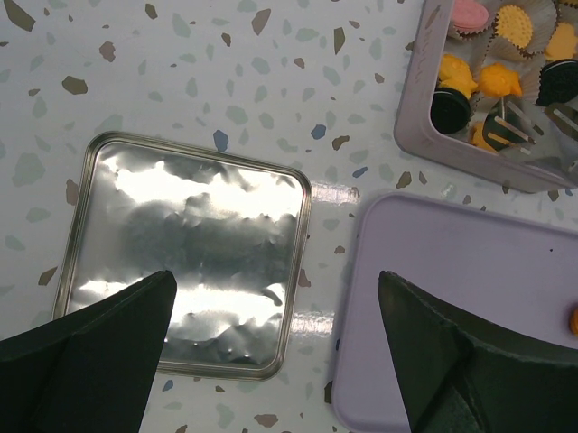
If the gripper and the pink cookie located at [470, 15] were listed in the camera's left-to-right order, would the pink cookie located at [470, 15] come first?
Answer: no
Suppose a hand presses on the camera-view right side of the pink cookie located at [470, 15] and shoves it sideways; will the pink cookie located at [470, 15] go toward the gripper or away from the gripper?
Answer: toward the gripper
